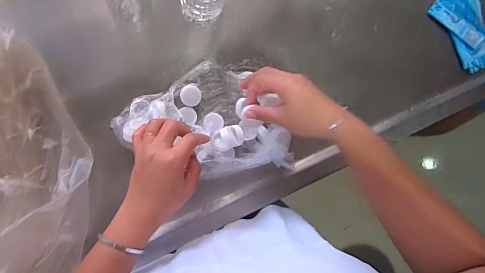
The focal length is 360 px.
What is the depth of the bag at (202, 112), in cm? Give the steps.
Opposite edges: (124, 146), (275, 126)
True span ≈ 22.2 cm
Span in the image = sqrt((275 - 124)^2 + (146 - 126)^2) = 152 px
Depth = focal length * true span / span in the image = 360 * 22.2 / 152 = 52.6 cm
